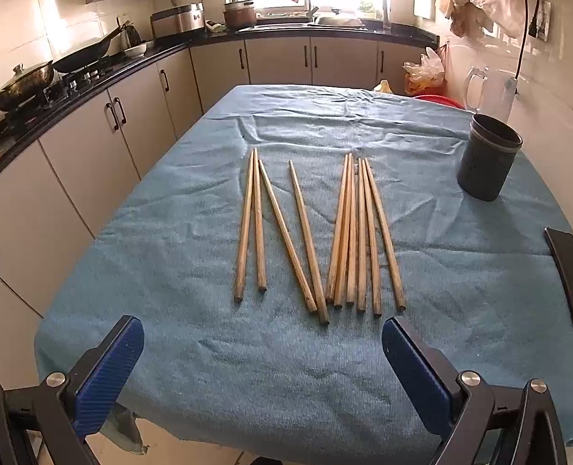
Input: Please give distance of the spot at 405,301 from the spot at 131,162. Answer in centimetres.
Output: roughly 125.2 centimetres
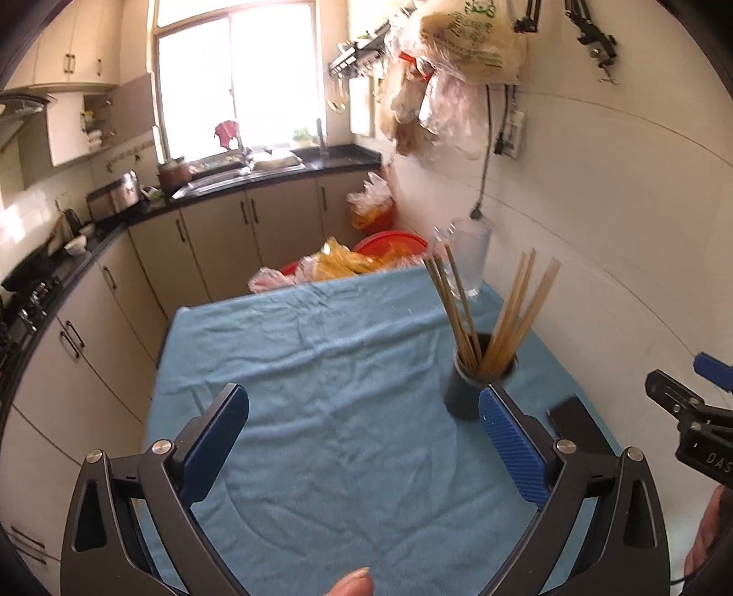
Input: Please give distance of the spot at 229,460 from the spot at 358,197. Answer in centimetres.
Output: roughly 120.6 centimetres
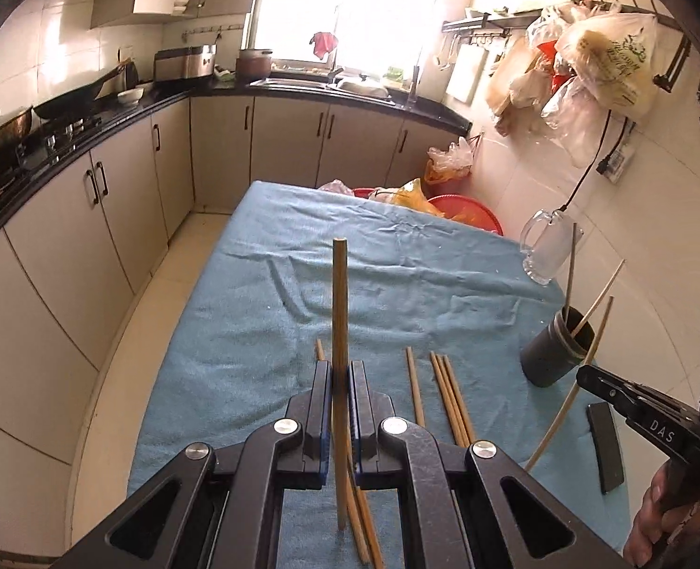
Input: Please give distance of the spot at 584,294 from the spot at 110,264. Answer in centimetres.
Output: roughly 152.5 centimetres
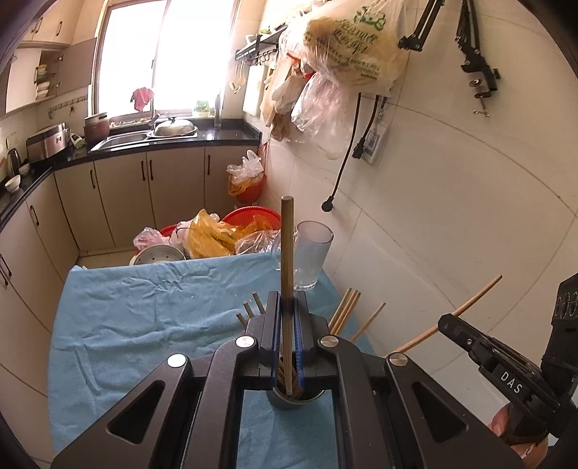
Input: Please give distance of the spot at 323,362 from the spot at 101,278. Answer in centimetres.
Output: roughly 57.6 centimetres
